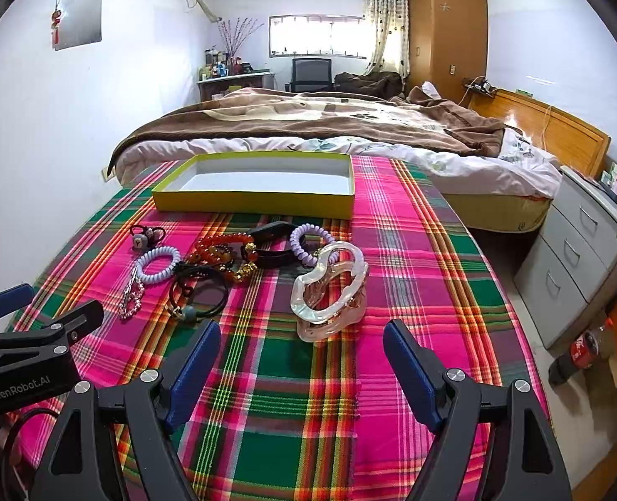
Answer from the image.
which nearer the point at (294, 115) or the point at (313, 255) = the point at (313, 255)
the point at (422, 265)–the point at (162, 212) distance = 13.6 inches
the point at (162, 212) depth from viewpoint = 12.8 inches
the point at (511, 167) camera distance = 27.9 inches
point-to-point distance the point at (509, 206)–the point at (294, 115) = 37.8 inches
